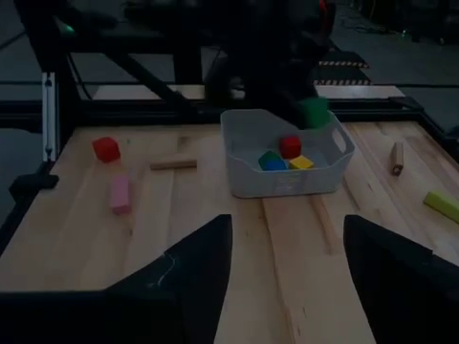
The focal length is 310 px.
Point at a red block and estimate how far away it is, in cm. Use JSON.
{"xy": [106, 148], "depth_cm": 51.0}
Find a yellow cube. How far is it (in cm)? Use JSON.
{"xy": [301, 162], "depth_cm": 49.5}
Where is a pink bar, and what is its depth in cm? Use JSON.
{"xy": [120, 182], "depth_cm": 46.9}
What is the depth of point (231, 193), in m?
0.48
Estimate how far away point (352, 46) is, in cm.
366.4
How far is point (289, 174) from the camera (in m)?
0.45
